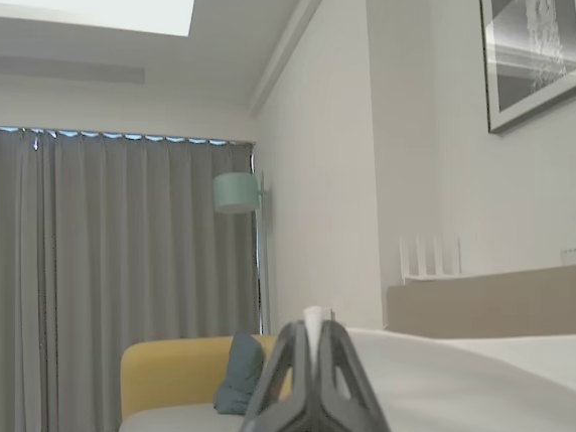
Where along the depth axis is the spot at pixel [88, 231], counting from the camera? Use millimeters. 3400 millimeters
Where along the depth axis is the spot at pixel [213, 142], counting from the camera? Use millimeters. 3778 millimeters
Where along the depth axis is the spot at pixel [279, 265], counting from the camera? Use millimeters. 3104 millimeters
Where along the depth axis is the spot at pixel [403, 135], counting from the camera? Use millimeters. 1903 millimeters
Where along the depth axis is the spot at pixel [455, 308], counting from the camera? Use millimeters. 1349 millimeters
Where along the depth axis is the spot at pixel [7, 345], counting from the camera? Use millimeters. 3082 millimeters
